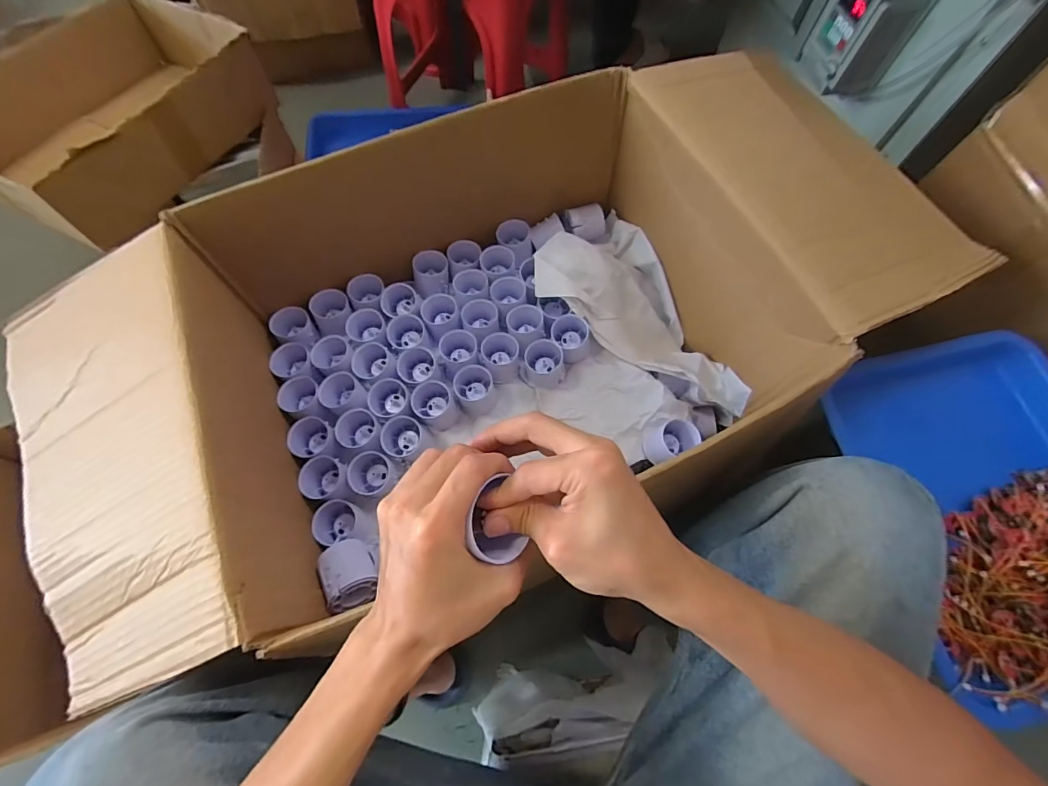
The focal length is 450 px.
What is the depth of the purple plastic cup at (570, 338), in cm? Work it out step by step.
Edges: (560, 316), (584, 358)
Physical size ≈ 6.9 cm
Apparent size = sqrt((584 - 560)^2 + (358 - 316)^2) = 48 px
Distance = focal length * physical size / apparent size = 450 * 6.9 / 48 = 64.7 cm
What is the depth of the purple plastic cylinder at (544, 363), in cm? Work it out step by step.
Edges: (544, 338), (544, 388)
Physical size ≈ 7.1 cm
Apparent size = 388 - 338 = 50 px
Distance = focal length * physical size / apparent size = 450 * 7.1 / 50 = 63.9 cm
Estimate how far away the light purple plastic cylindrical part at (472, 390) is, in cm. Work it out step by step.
Edges: (466, 365), (483, 414)
Physical size ≈ 7.2 cm
Apparent size = sqrt((483 - 466)^2 + (414 - 365)^2) = 52 px
Distance = focal length * physical size / apparent size = 450 * 7.2 / 52 = 62.3 cm
